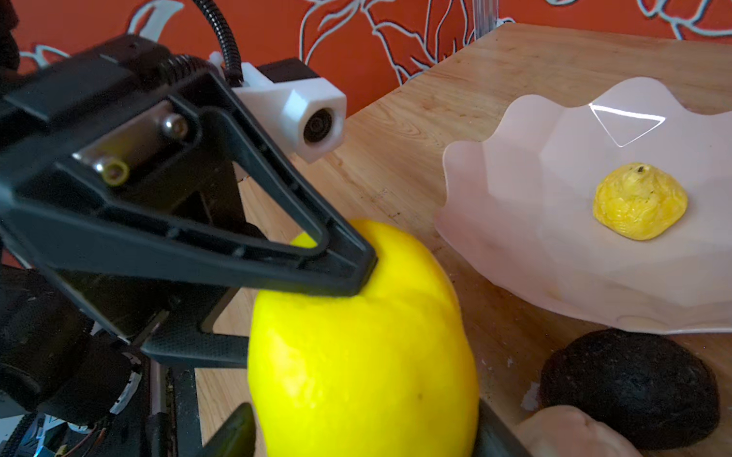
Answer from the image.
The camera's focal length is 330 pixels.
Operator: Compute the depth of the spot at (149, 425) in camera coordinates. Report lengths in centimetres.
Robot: Around 28.8 cm.
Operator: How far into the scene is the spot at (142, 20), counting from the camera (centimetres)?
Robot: Its depth is about 43.0 cm.
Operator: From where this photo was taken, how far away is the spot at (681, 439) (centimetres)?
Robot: 15.9 cm, roughly.
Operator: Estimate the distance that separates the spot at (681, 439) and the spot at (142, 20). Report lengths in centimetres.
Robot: The distance is about 63.5 cm.
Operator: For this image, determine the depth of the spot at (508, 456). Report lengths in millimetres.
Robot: The depth is 73 mm.
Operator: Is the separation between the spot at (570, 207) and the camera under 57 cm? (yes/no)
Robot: Yes
